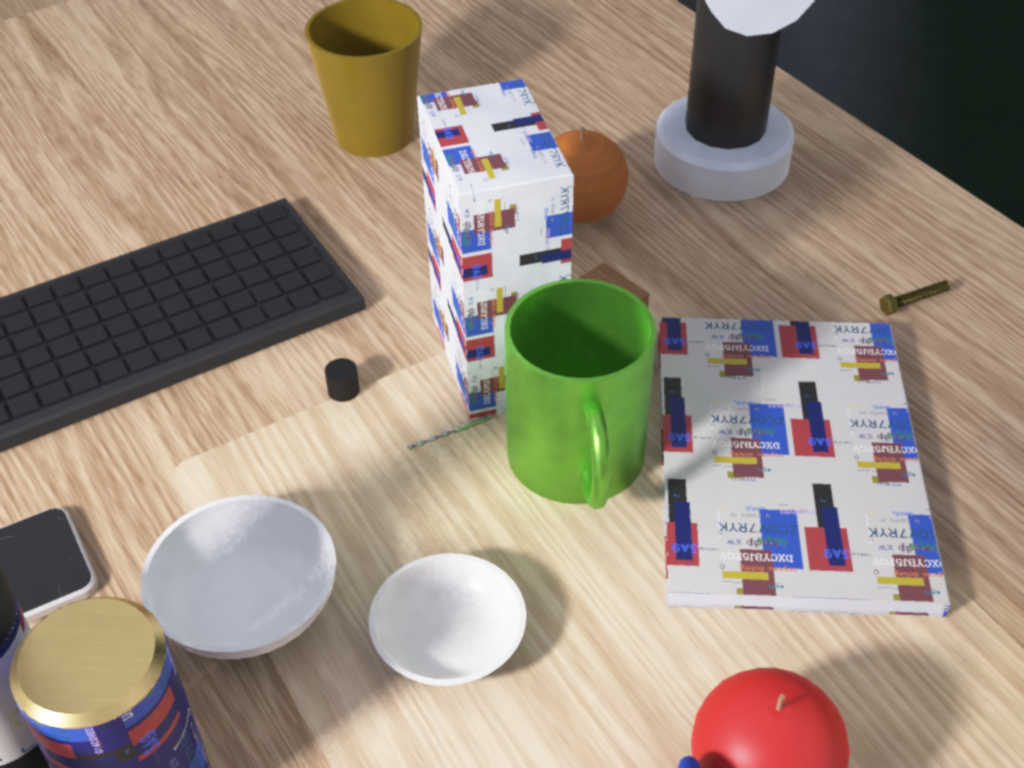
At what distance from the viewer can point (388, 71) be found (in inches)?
37.97

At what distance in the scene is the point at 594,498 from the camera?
0.72m

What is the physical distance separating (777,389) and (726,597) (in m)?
0.16

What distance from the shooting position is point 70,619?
0.58 meters

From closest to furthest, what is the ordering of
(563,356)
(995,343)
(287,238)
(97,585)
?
1. (97,585)
2. (563,356)
3. (995,343)
4. (287,238)

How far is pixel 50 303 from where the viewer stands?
885 mm

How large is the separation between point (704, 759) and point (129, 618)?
269mm

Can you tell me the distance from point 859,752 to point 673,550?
0.14m

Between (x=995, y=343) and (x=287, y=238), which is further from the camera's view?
(x=287, y=238)

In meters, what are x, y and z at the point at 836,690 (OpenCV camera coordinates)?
(0.169, 0.160, 0.689)

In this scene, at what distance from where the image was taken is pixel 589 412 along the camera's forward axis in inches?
27.95

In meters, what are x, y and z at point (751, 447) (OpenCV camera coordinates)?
(0.143, 0.038, 0.790)

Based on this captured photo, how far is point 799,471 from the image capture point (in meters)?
0.78

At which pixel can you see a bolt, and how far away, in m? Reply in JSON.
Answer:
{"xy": [907, 298], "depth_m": 0.891}

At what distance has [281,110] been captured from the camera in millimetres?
1073

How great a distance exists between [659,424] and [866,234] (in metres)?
0.25

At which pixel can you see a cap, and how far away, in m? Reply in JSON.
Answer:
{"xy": [342, 380], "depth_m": 0.826}

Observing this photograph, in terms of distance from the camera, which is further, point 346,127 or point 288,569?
point 346,127

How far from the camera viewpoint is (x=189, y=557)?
0.74m
